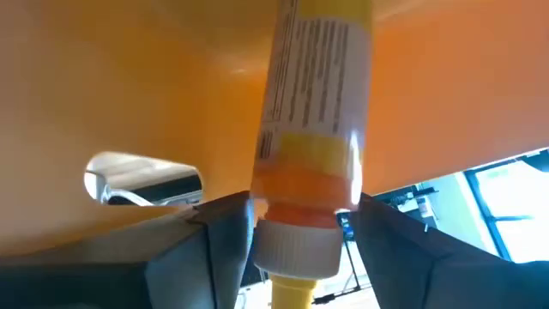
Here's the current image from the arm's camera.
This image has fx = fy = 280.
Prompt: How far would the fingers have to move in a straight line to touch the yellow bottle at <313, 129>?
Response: approx. 1.3in

